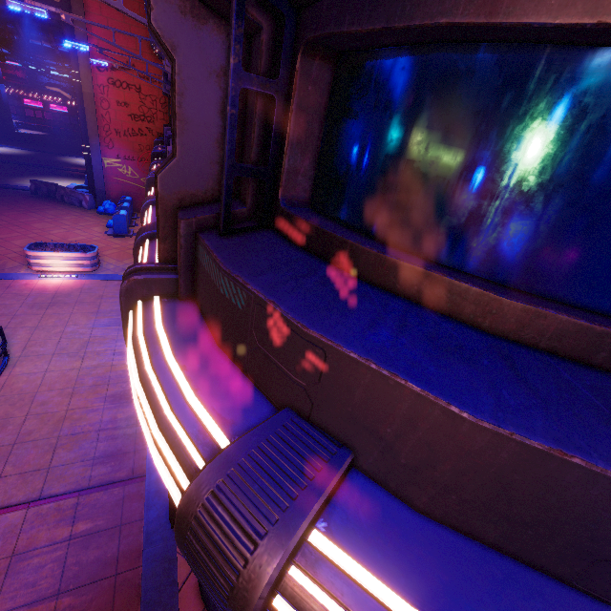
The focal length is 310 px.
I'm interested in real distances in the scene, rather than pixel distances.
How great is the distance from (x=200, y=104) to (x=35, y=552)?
6680 millimetres

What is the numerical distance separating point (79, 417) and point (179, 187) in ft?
21.7

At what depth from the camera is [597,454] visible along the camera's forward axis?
1146 mm

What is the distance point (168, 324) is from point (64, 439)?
234 inches

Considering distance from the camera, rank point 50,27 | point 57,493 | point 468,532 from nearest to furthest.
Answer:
point 468,532 → point 57,493 → point 50,27

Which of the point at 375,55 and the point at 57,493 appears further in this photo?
the point at 57,493

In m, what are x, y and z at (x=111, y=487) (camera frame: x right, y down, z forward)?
(-3.58, 3.36, 5.64)

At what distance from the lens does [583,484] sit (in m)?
1.15

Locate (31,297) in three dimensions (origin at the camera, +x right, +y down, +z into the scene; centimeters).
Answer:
(-912, -27, 1016)

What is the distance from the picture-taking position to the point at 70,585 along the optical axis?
4.42m

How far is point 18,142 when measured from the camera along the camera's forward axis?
113 ft

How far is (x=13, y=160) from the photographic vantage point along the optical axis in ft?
86.7

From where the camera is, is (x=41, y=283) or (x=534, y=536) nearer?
(x=534, y=536)

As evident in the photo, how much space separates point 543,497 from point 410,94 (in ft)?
6.61

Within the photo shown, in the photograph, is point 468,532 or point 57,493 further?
point 57,493

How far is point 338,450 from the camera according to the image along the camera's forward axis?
1.63m

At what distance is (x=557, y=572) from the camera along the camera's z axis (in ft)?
4.43

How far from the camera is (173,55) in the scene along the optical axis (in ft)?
7.36

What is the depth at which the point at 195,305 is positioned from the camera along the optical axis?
110 inches

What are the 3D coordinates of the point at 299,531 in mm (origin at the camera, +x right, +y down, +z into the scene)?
(-26, 939, 1271)

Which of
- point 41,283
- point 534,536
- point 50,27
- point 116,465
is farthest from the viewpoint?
point 50,27

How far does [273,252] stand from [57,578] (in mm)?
5978

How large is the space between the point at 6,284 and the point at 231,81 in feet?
42.7
